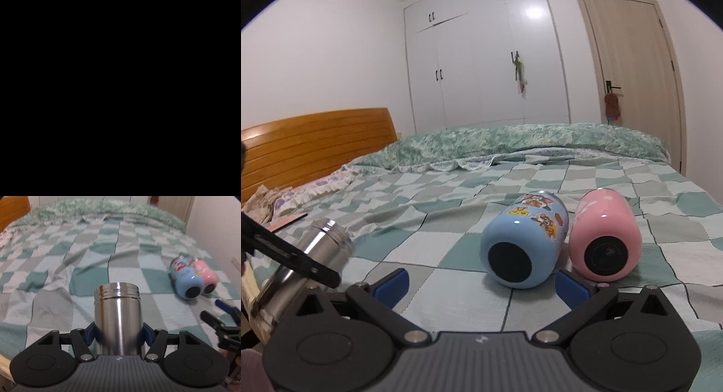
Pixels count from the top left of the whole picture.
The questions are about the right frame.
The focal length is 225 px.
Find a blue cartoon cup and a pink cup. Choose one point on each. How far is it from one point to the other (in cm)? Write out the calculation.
Blue cartoon cup: at (524, 242), depth ~ 20.2 cm
Pink cup: at (604, 235), depth ~ 19.4 cm
Gap in the image plane ~ 7.9 cm
Depth gap = 20.2 - 19.4 = 0.8 cm
Total distance = sqrt(gap in the image plane**2 + depth gap**2) = sqrt(7.9**2 + 0.8**2) = 7.9 cm
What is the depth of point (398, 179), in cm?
95.3
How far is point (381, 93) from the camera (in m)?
1.936
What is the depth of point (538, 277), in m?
0.210
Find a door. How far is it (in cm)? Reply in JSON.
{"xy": [638, 75], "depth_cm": 140.4}
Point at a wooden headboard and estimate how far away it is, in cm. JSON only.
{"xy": [316, 144], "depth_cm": 127.9}
